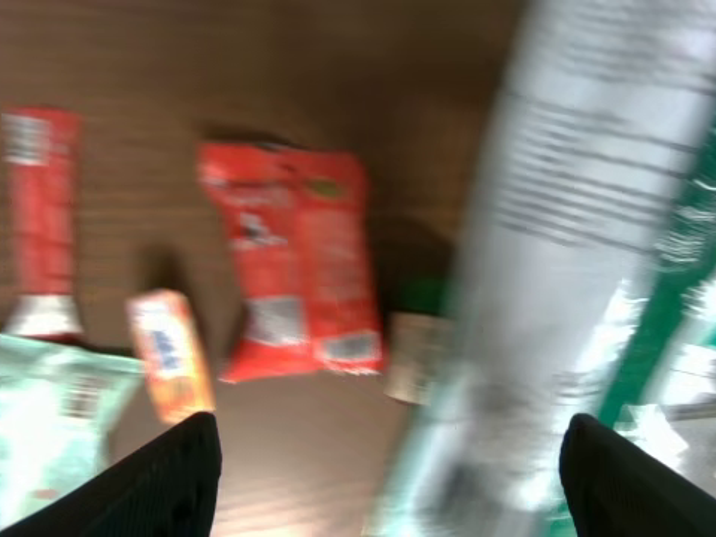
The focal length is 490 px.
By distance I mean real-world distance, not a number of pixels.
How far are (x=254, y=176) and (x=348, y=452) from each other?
207 millimetres

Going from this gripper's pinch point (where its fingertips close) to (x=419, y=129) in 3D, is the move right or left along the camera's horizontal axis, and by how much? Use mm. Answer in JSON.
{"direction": "right", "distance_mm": 46}

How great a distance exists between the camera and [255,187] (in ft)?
1.059

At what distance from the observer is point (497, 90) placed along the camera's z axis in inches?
16.18

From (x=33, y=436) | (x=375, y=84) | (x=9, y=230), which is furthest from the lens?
(x=375, y=84)

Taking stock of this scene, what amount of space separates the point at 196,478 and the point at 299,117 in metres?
0.316

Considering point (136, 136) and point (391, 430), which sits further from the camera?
point (391, 430)

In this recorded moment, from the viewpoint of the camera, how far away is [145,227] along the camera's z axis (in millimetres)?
335

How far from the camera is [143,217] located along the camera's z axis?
33.6 centimetres

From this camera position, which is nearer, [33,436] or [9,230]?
[33,436]

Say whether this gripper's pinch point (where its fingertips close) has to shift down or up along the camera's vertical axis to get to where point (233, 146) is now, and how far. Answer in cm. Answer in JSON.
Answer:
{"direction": "up", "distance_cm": 11.4}

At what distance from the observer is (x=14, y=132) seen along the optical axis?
0.322 meters

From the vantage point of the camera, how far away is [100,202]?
1.083ft

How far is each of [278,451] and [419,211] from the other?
0.679 feet

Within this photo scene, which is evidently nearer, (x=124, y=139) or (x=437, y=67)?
(x=124, y=139)

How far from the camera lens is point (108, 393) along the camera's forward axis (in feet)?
0.996

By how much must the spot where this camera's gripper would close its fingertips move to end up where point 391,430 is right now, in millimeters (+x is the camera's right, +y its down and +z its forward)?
(21, 87, 267)

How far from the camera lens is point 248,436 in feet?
1.110

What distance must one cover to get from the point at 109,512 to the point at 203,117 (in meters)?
0.328

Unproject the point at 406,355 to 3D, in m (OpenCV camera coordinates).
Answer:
(0.037, 0.066, 0.364)

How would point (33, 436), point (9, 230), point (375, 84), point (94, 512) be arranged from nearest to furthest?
1. point (94, 512)
2. point (33, 436)
3. point (9, 230)
4. point (375, 84)

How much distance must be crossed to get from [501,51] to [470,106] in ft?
0.207

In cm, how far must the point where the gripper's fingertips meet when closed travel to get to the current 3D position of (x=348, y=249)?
24.6

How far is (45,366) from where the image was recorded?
0.966 feet

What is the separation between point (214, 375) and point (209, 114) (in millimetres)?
184

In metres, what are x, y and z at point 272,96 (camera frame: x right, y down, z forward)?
(-0.063, -0.128, 0.364)

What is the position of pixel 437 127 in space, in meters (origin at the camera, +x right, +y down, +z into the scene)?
(0.066, -0.116, 0.394)
